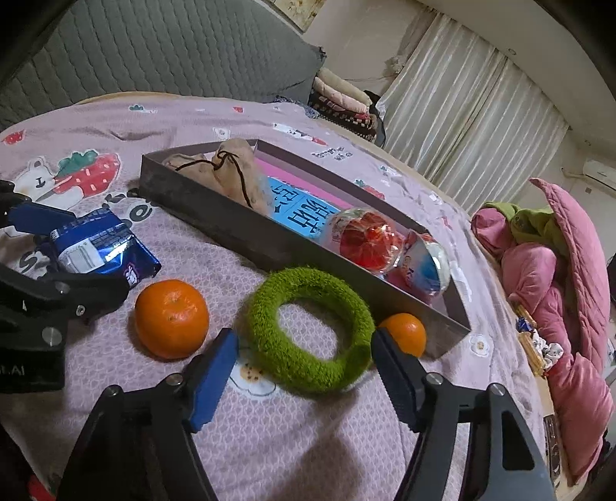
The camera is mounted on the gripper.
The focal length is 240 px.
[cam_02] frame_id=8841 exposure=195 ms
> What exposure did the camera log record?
195 ms
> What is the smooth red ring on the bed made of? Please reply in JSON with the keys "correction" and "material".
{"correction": "The ring is green and fuzzy, not smooth and red", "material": "not certain, but it looks like soft, plush fabric"}
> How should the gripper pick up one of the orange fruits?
Gently, without squeezing hard.
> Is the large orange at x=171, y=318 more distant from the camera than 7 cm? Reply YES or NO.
YES
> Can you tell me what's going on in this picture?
A robot gripper is over a bed with a patterned pinkish sheet, where a fuzzy green ring, orange fruits and an open box of assorted items are laid out.
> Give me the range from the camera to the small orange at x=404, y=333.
13.2 cm
